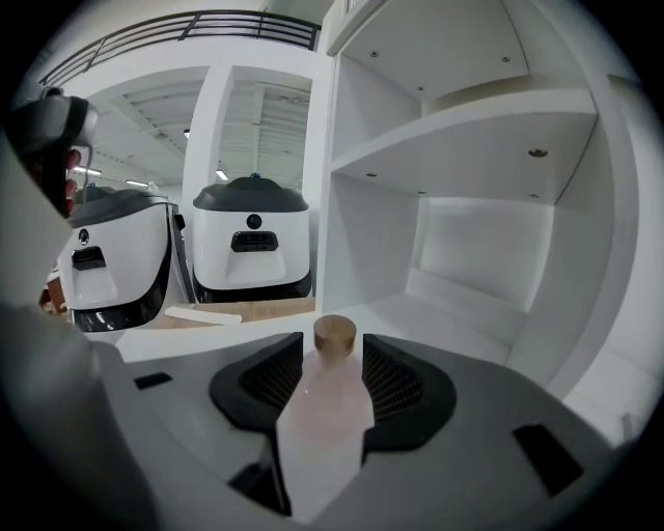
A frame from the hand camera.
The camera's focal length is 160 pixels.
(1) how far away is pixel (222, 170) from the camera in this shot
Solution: 361.6 centimetres or so.
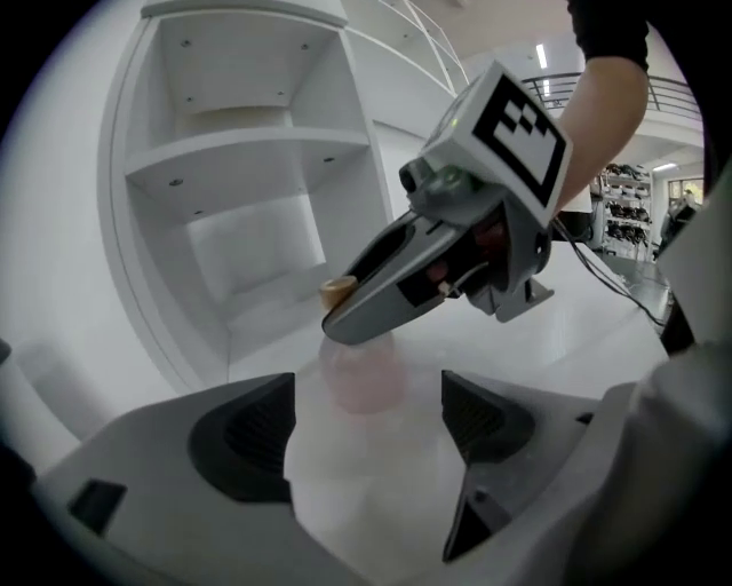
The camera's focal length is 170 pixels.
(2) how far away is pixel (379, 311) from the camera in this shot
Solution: 11.4 centimetres or so.
